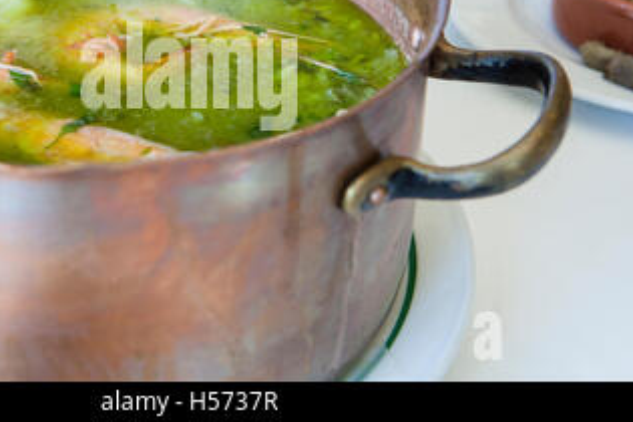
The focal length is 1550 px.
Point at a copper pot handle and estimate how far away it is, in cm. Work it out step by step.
Location: (485, 171)
Edges: (348, 212), (563, 71)
Size in the image = √((563 - 348)² + (212 - 71)²) = 257 px
Real size ≈ 6.9 cm
Depth = focal length · real size / size in the image = 1550 · 6.9 / 257 = 41.6 cm
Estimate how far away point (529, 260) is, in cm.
52.7
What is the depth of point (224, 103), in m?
0.52
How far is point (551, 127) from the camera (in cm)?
41.4
